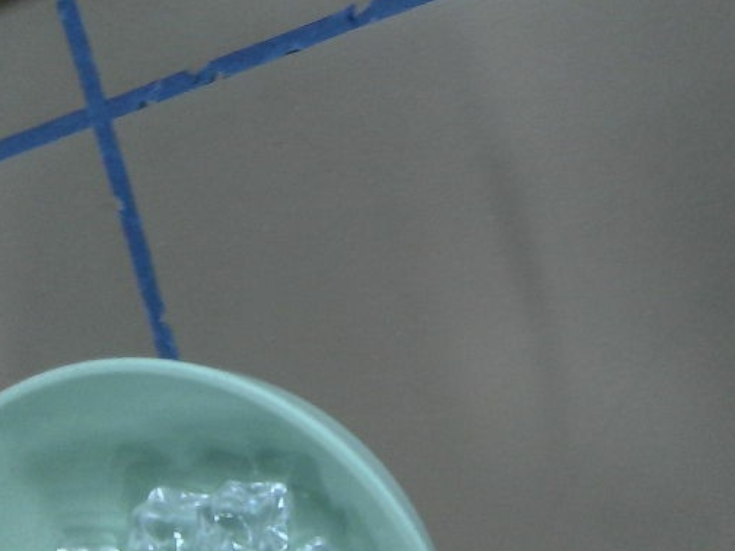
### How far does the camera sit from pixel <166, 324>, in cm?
32.7cm

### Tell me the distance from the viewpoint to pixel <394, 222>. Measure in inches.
12.1in

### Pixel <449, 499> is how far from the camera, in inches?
12.0in

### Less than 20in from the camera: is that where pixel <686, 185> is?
Yes

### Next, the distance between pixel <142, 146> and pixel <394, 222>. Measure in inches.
5.0in

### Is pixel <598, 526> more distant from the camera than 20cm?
Yes

